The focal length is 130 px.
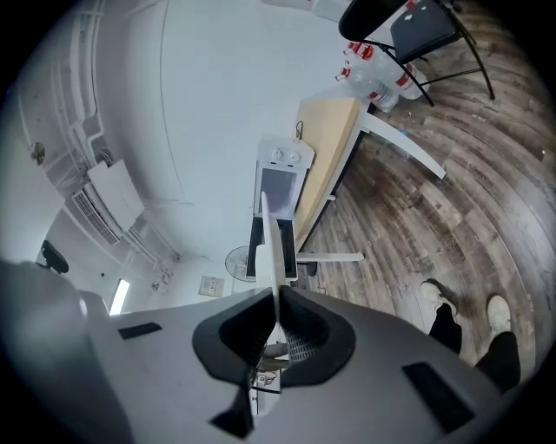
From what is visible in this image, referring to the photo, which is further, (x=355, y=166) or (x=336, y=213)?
(x=336, y=213)

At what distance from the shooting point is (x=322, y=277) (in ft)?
5.34

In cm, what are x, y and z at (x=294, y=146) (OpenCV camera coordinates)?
(6.1, -29.2, 46.8)

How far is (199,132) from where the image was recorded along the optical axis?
1048 millimetres

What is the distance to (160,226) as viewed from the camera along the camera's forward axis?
84.55 inches

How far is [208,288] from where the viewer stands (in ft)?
8.94

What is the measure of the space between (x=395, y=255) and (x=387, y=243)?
113mm

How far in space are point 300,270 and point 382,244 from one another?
1642 millimetres

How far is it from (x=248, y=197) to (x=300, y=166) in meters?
1.25

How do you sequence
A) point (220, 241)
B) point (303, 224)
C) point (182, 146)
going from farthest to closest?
1. point (220, 241)
2. point (182, 146)
3. point (303, 224)

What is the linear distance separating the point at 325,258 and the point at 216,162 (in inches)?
57.44

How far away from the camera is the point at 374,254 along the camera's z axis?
2.925 ft

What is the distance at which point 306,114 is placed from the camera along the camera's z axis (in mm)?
659

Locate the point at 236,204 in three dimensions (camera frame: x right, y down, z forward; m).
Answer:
(-0.592, -0.249, 1.772)

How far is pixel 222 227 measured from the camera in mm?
2176

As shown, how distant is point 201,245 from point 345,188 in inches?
113.85

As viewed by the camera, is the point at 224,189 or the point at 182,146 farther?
the point at 224,189

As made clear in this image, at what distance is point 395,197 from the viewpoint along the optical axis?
0.75 m

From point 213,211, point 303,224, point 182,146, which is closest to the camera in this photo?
point 303,224

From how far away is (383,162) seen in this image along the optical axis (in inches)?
33.07

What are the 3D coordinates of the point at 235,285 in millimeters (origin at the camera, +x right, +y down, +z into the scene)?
(-1033, 1522, 2869)

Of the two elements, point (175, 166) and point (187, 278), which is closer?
point (175, 166)

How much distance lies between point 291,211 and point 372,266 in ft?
2.66
